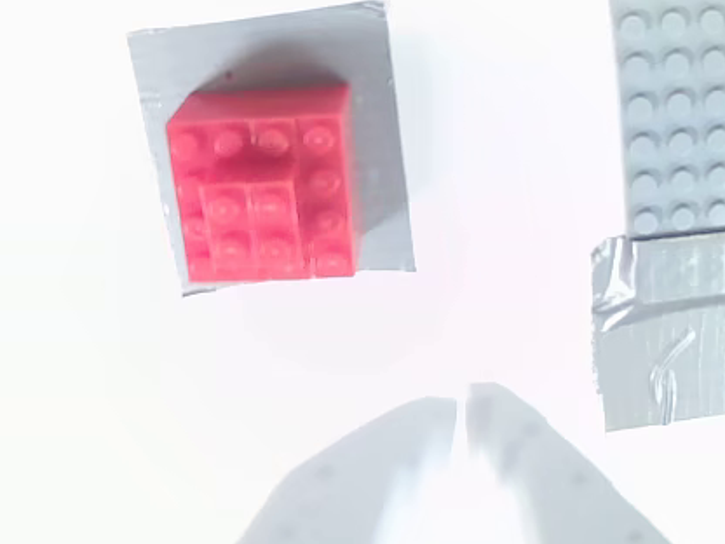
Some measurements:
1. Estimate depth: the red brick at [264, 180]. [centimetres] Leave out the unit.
15.8
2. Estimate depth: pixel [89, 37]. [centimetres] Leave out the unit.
17.6
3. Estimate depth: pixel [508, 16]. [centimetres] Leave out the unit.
17.0
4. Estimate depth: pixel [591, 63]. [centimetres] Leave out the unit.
17.2
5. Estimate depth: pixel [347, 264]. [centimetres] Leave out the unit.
17.2
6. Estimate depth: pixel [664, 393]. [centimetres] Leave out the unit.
20.5
